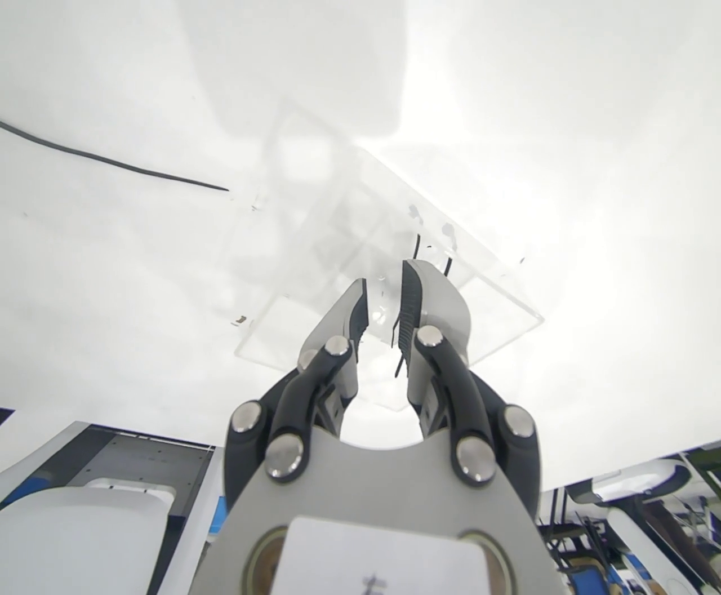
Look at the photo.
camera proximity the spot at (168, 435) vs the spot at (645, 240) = the spot at (645, 240)
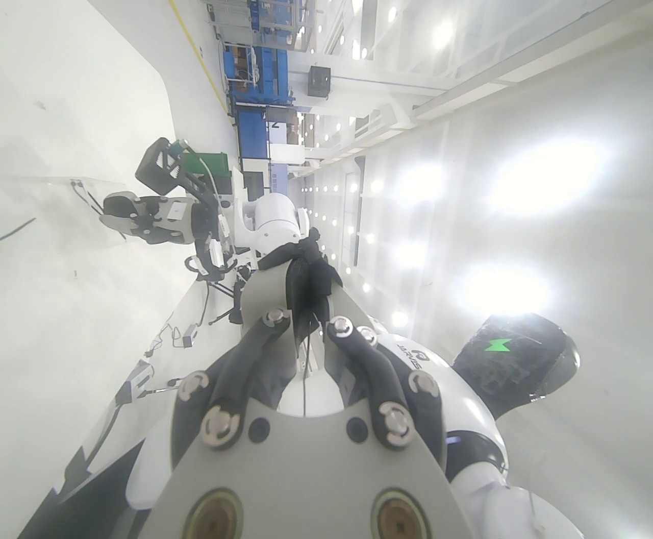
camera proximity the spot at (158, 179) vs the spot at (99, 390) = the spot at (158, 179)
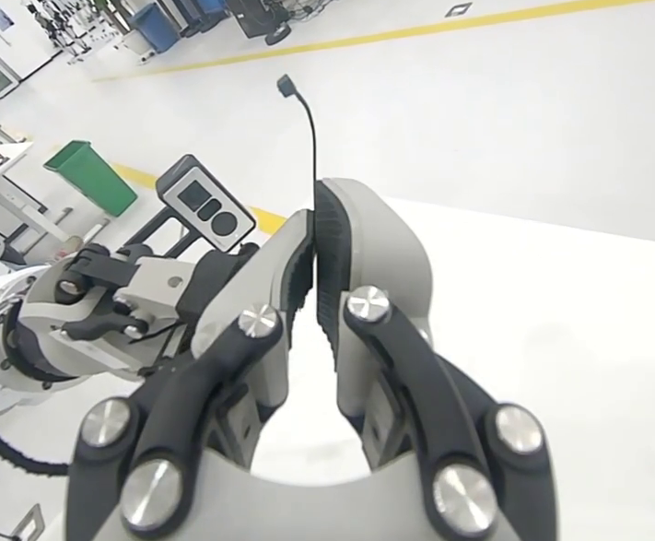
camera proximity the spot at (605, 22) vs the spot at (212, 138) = the spot at (605, 22)
